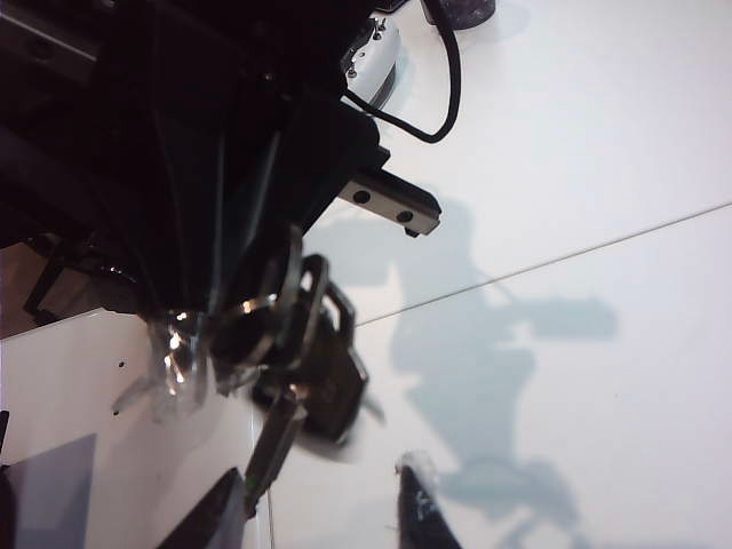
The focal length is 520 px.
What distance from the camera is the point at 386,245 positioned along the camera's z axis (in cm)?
50.6

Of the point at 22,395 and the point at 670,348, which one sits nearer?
the point at 670,348

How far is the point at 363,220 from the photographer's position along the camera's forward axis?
534 millimetres

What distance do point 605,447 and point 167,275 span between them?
12.95 inches

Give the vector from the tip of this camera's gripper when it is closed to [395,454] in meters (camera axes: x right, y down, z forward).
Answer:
(0.026, 0.099, 0.294)

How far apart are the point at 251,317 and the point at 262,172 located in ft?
0.17

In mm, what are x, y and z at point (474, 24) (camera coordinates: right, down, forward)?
(130, -318, 669)

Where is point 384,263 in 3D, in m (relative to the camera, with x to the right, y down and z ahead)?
(0.012, -0.009, 0.493)

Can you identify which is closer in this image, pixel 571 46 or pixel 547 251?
pixel 547 251

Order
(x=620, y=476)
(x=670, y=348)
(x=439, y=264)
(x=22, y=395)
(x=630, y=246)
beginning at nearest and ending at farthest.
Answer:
1. (x=620, y=476)
2. (x=670, y=348)
3. (x=630, y=246)
4. (x=439, y=264)
5. (x=22, y=395)

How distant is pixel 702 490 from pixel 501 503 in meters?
0.12

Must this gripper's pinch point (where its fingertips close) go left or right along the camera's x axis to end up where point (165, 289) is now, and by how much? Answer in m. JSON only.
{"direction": "left", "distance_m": 0.037}

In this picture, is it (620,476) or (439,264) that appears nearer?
(620,476)

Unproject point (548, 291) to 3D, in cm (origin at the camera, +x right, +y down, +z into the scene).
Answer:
(14.4, 1.5, 42.7)

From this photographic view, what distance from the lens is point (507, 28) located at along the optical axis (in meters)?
0.64

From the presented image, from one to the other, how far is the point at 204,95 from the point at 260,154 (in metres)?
0.02

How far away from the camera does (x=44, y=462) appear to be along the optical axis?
1.582ft

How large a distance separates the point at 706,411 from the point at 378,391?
22.9 cm

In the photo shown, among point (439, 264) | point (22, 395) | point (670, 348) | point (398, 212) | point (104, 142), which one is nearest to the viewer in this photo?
point (104, 142)

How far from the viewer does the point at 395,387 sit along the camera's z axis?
0.42m

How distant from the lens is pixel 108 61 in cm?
13.2

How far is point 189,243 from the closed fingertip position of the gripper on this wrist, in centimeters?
5.9

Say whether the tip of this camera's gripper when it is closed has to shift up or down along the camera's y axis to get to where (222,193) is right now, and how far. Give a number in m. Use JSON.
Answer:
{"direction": "up", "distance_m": 0.056}

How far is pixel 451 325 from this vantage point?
435mm

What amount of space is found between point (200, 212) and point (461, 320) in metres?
0.34

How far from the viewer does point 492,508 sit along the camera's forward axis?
0.35 m

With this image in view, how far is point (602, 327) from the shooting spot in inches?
15.61
